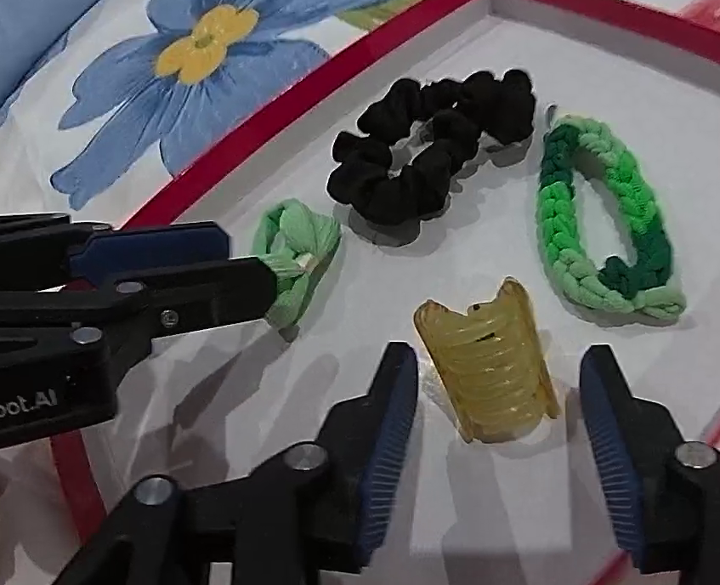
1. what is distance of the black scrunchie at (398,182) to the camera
roughly 17.9 centimetres
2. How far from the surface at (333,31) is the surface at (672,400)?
roughly 24.4 centimetres
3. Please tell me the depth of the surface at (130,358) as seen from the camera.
roughly 11.8 centimetres
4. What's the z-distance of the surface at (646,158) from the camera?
roughly 16.1 centimetres
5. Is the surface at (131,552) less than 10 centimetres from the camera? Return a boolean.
true
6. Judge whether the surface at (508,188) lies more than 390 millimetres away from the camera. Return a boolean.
false
